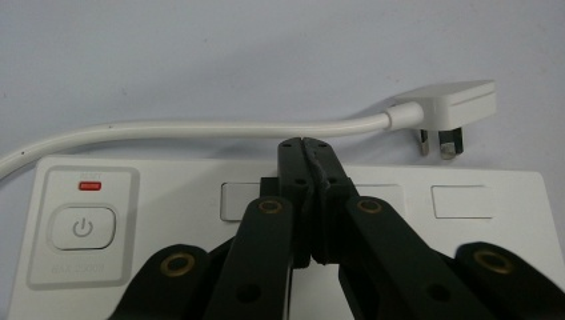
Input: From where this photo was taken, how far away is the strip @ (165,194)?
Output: 102 mm
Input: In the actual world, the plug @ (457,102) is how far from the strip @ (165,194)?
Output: 126 mm
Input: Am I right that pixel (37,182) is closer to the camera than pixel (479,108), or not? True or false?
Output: True
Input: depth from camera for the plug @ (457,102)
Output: 126 mm
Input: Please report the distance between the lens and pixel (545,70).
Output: 191 mm
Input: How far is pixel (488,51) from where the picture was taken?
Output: 184 mm
